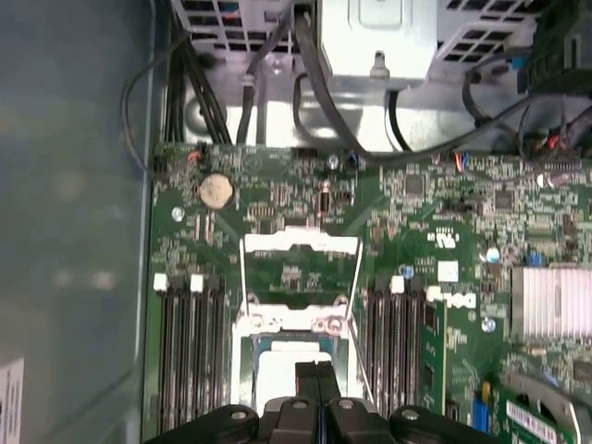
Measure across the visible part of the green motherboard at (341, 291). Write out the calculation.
Actual size ≈ 26.6 cm
Endpoints: (149, 291), (585, 291)
Size in the image = 585 − 149 = 436 px
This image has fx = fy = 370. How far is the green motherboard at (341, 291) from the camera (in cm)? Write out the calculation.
Depth = focal length × actual size ÷ size in the image = 370 × 26.6 ÷ 436 = 22.6 cm
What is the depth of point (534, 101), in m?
0.213
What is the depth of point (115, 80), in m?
0.178
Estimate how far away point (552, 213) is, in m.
0.232
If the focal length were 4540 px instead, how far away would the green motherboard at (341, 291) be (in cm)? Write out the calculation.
Depth = focal length × actual size ÷ size in the image = 4540 × 26.6 ÷ 436 = 277.0 cm
